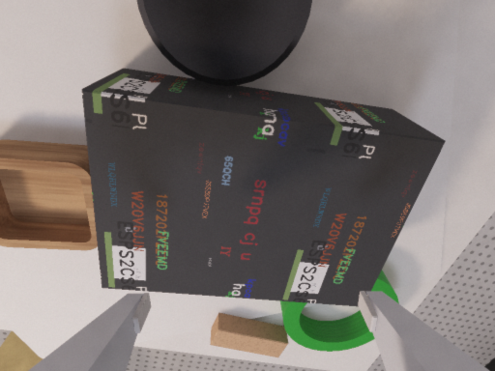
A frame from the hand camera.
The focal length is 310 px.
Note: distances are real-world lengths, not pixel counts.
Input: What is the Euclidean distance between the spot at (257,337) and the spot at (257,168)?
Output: 20.6 cm
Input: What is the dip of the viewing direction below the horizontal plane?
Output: 61 deg
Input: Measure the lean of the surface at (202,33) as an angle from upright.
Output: 90 deg
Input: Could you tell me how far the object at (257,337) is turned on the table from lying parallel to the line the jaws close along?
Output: 22 deg
